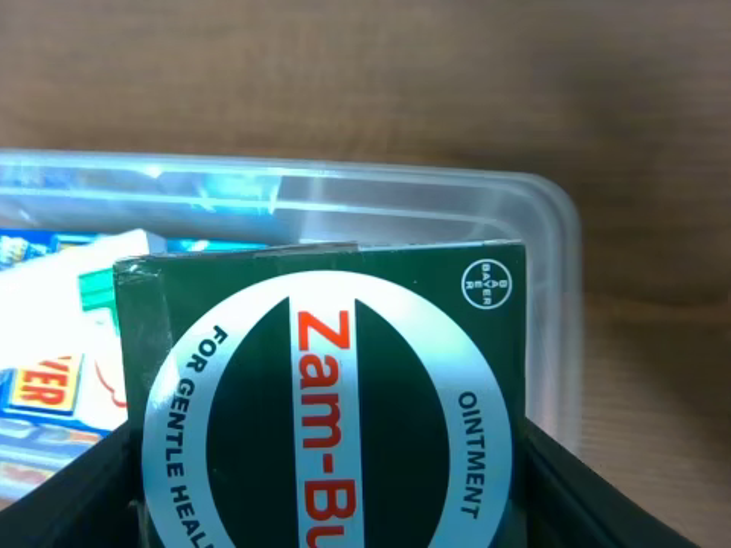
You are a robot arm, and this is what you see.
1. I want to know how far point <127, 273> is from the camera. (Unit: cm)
Roughly 7.0 cm
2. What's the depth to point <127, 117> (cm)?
Roughly 31.4 cm
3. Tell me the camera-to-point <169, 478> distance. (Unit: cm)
Roughly 7.0 cm
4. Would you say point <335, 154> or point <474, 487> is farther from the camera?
Point <335, 154>
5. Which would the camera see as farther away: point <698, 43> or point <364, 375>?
Point <698, 43>
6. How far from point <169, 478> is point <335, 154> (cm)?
Roughly 24.7 cm
